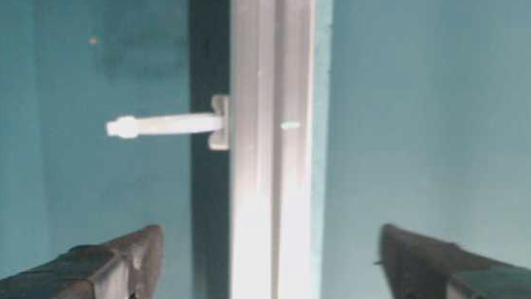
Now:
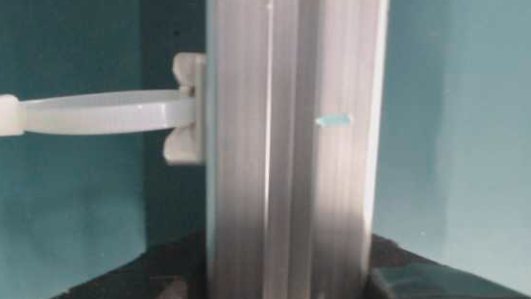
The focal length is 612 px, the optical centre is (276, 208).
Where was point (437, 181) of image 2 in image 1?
[362, 167]
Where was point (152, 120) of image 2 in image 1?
[203, 126]
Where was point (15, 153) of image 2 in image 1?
[115, 152]
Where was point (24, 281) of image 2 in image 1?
[117, 230]
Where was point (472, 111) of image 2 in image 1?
[380, 125]
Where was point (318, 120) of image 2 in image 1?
[282, 125]
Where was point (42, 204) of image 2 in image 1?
[129, 183]
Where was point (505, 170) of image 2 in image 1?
[402, 160]
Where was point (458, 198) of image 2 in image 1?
[375, 177]
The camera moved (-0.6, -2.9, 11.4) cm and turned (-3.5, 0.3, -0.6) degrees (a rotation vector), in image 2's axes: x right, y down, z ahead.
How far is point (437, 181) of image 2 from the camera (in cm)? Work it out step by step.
Match in image 1: (362, 167)
Lens distortion: small
Without the rotation = (362, 167) rotated by (3.5, -0.3, 0.6) degrees = (360, 130)
Disparity in x = 360 - 437 = -77 px
Pixels from centre = 360 - 276 = 84 px
Depth = (focal length * move right - pixels from centre * move ahead) / disparity = (612 * (-0.6) - 84 * 11.4) / (-77) = (-367.2 - 957.6) / (-77) = -1324.8 / (-77) = 17.2 cm
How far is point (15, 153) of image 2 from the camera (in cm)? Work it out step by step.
Match in image 1: (115, 152)
Lens distortion: small
Without the rotation = (115, 152) rotated by (3.5, -0.3, 0.6) degrees = (111, 112)
Disparity in x = 111 - 15 = 96 px
Pixels from centre = 111 - 276 = -165 px
Depth = (focal length * move right - pixels from centre * move ahead) / disparity = (612 * (-0.6) - (-165) * 11.4) / 96 = (-367.2 - (-1881)) / 96 = 1513.8 / 96 = 15.8 cm
